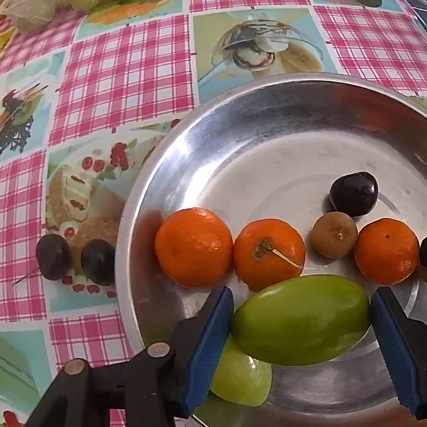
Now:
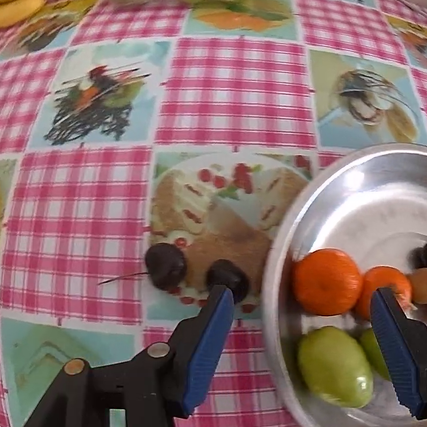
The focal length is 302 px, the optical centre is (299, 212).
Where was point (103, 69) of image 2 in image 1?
[13, 93]
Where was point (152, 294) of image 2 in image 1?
[51, 287]
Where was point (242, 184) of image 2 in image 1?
[118, 162]
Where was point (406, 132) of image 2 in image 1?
[306, 69]
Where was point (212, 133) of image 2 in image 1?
[95, 121]
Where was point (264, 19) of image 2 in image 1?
[151, 2]
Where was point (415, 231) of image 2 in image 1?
[325, 173]
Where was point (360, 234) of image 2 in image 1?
[250, 187]
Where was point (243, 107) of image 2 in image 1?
[124, 89]
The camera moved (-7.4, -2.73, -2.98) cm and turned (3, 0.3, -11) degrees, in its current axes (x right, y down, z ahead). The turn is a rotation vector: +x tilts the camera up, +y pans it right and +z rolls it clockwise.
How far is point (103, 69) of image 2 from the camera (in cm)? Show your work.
Match in image 1: (13, 93)
Lens distortion: too large to triangulate
Depth ~ 20.9 cm
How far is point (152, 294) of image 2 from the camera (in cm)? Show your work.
Match in image 1: (51, 287)
Lens distortion: too large to triangulate
Depth ~ 16.7 cm
